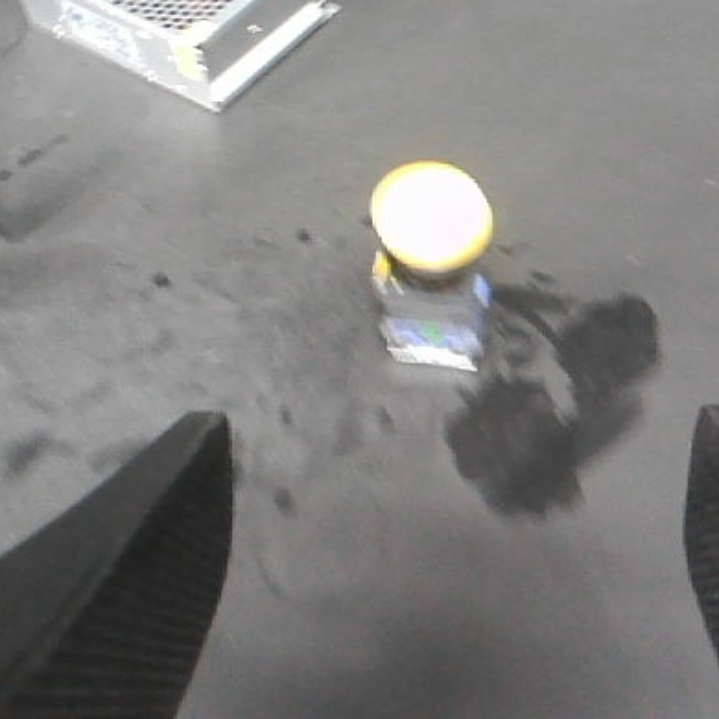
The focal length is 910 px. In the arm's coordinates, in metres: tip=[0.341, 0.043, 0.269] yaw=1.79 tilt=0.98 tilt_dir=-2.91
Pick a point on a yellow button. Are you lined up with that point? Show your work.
Yellow button: pixel (432, 212)
Going straight down, the gripper lands at: (454, 714)
Offset right in the image ≈ -0.008 m
Offset up in the image ≈ 0.141 m
Image right, in the arm's axes = (cos(yaw), sin(yaw)) = (cos(1.79), sin(1.79)) = (-0.217, 0.976)
Image up, in the arm's axes = (-sin(yaw), cos(yaw)) = (-0.976, -0.217)
Move = offset right × image right + offset up × image up = -0.008 × (-0.217, 0.976) + 0.141 × (-0.976, -0.217) = (-0.136, -0.038) m
Goal = tip + move = (0.341, 0.043) + (-0.136, -0.038) = (0.205, 0.005) m
Distance to move = √((-0.136)² + (-0.038)²) = 0.141 m
Lined up (within 0.02 m)? 0.141 ≥ 0.02, so no
